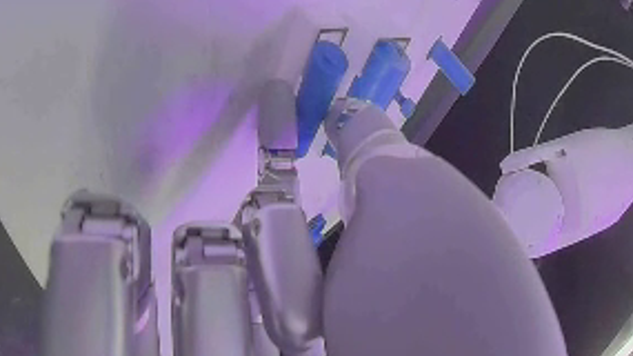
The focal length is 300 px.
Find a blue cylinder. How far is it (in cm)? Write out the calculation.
Location: (385, 70)
Edges: (364, 64), (401, 85)
Span in pixels = sqrt((401 - 364)^2 + (85 - 64)^2) = 43 px
True span: about 2.1 cm
Depth = focal length * true span / span in pixels = 300 * 2.1 / 43 = 14.7 cm
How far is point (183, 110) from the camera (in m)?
0.10
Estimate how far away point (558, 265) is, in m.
0.78
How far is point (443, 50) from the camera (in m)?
0.23
